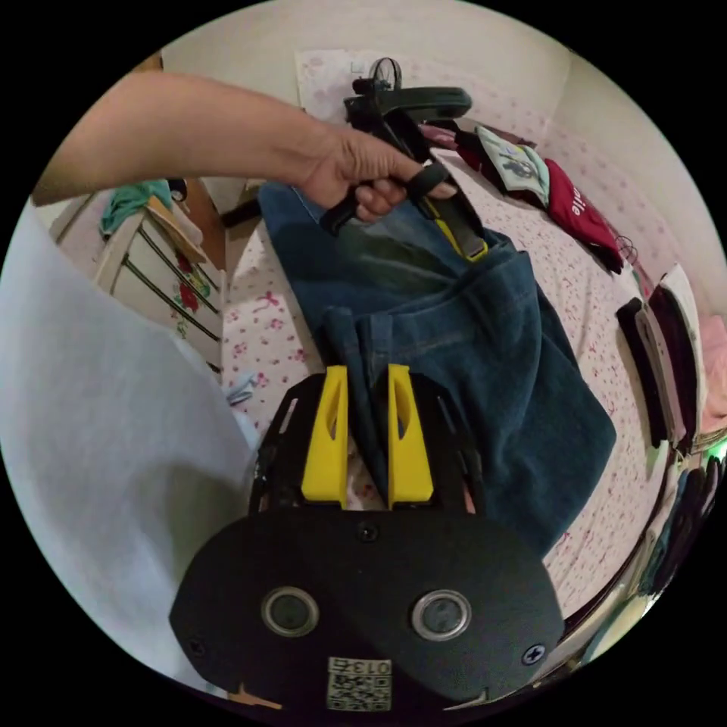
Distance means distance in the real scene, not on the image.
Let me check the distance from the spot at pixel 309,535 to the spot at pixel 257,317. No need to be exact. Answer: Approx. 0.24m.
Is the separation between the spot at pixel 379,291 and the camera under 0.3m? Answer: Yep.
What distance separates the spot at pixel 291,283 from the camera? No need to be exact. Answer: Approx. 0.23m.
